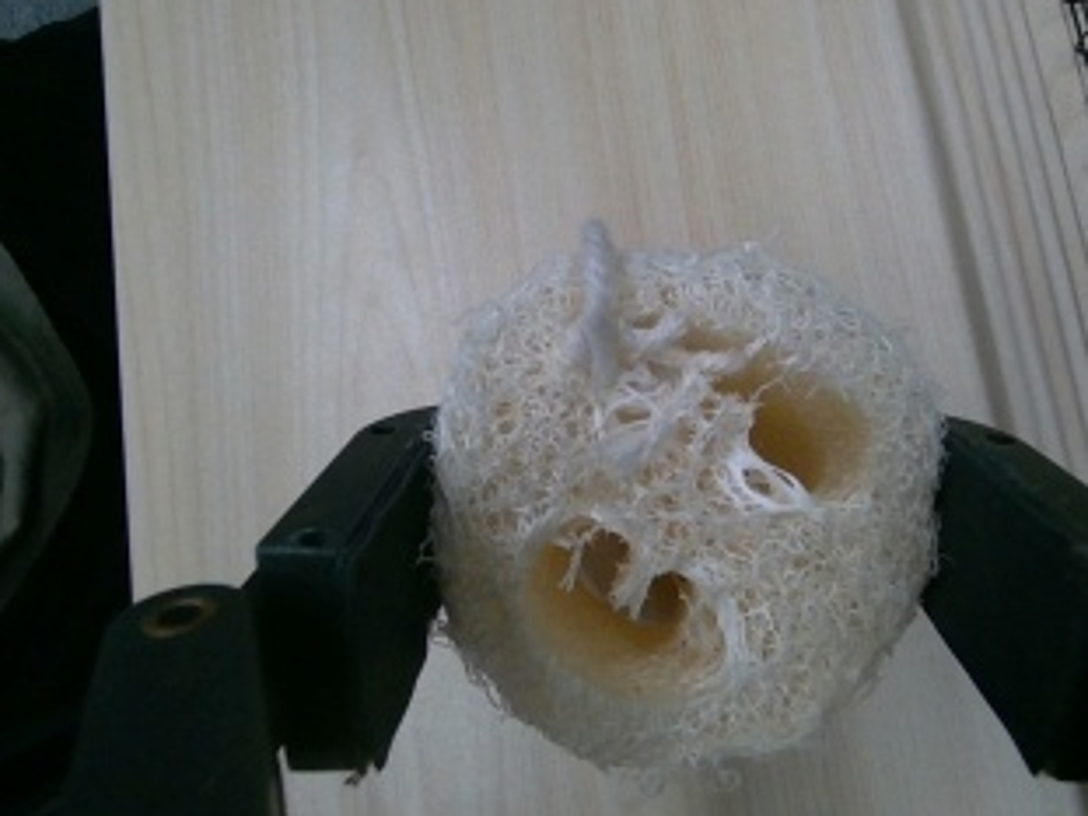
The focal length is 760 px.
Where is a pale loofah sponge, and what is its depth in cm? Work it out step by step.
Location: (690, 418)
Edges: (665, 766), (700, 256)
Size in pixels = sqrt((700 - 665)**2 + (766 - 256)**2) = 511 px
Real size ~ 4.9 cm
Distance = focal length * real size / size in pixels = 760 * 4.9 / 511 = 7.3 cm
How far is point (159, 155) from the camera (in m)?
0.202
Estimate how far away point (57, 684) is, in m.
0.290
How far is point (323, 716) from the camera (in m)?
0.069
